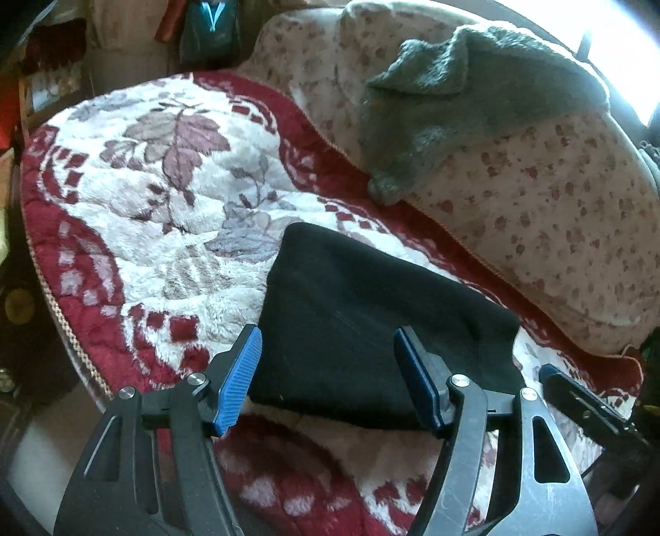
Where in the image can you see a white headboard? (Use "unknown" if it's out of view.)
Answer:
unknown
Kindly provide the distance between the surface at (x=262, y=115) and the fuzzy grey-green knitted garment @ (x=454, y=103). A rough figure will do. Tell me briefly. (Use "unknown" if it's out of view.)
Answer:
Close to 350mm.
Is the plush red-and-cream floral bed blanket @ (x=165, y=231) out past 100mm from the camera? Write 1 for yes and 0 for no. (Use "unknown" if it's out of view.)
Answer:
1
